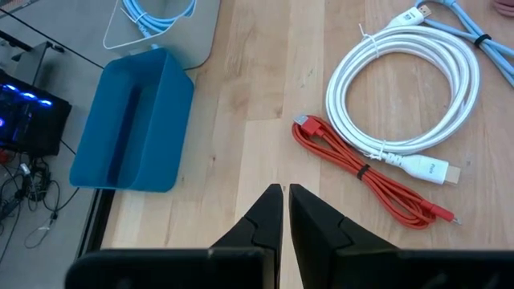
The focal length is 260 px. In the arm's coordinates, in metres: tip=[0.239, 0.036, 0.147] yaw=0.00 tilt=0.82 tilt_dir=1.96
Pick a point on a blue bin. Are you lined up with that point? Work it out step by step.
Blue bin: at (127, 159)
Going straight down, the gripper lands at: (334, 227)
Error right in the image ≈ -0.290 m
Error up in the image ≈ 0.108 m
Image right, in the arm's axes = (cos(yaw), sin(yaw)) = (cos(0.00), sin(0.00)) = (1.000, 0.000)
Image up, in the arm's axes = (-sin(yaw), cos(yaw)) = (0.000, 1.000)
Move = error right × image right + error up × image up = -0.290 × (1.000, 0.000) + 0.108 × (0.000, 1.000) = (-0.290, 0.108) m
Goal = tip + move = (0.239, 0.036) + (-0.290, 0.108) = (-0.051, 0.144) m
Length of the move = √((-0.290)² + 0.108²) = 0.309 m
Lined up (within 0.02 m)? 0.309 ≥ 0.02, so no
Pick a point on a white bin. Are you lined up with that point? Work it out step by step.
White bin: at (186, 38)
Going straight down, the gripper lands at: (334, 227)
Error right in the image ≈ -0.159 m
Error up in the image ≈ 0.245 m
Image right, in the arm's axes = (cos(yaw), sin(yaw)) = (cos(0.00), sin(0.00)) = (1.000, 0.000)
Image up, in the arm's axes = (-sin(yaw), cos(yaw)) = (0.000, 1.000)
Move = error right × image right + error up × image up = -0.159 × (1.000, 0.000) + 0.245 × (0.000, 1.000) = (-0.159, 0.245) m
Goal = tip + move = (0.239, 0.036) + (-0.159, 0.245) = (0.080, 0.281) m
Length of the move = √((-0.159)² + 0.245²) = 0.292 m
Lined up (within 0.02 m)? 0.292 ≥ 0.02, so no
